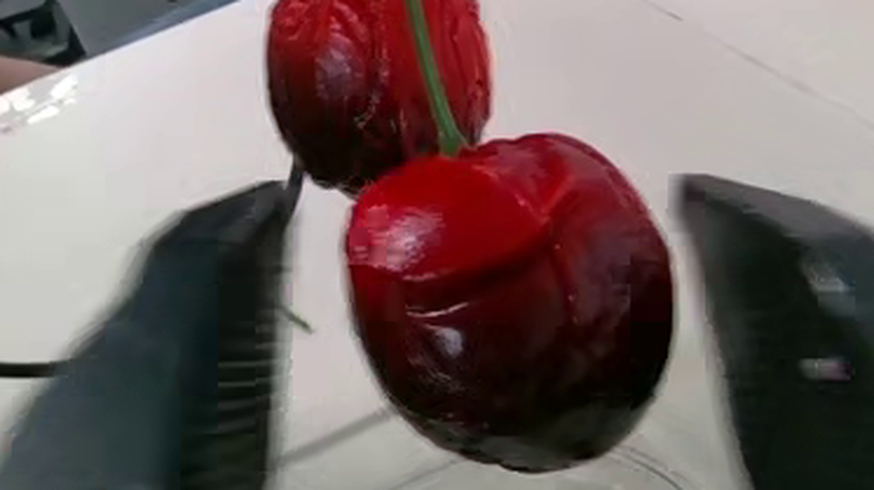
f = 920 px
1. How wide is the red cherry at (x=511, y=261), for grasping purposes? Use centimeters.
2.9 centimeters.
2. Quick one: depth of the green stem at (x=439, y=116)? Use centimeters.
10.1 centimeters.
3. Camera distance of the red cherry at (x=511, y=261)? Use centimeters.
7.9 centimeters.
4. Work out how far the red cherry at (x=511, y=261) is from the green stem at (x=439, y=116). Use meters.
0.026 meters.
